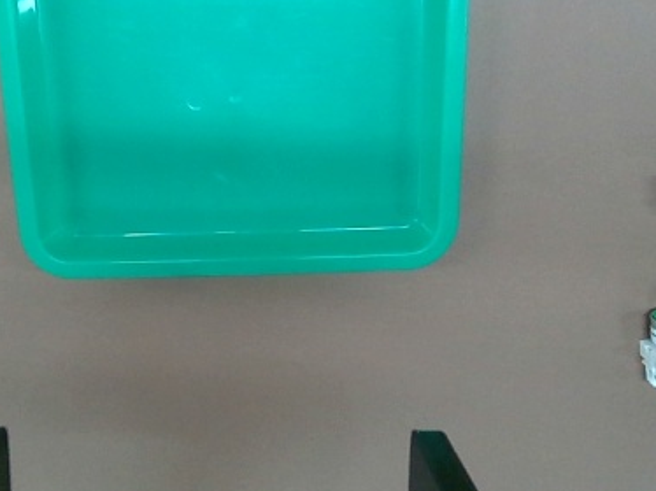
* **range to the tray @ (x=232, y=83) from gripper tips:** 37.8 cm
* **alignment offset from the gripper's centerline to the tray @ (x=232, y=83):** left 0.7 cm; up 11.0 cm
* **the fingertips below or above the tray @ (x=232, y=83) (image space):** below
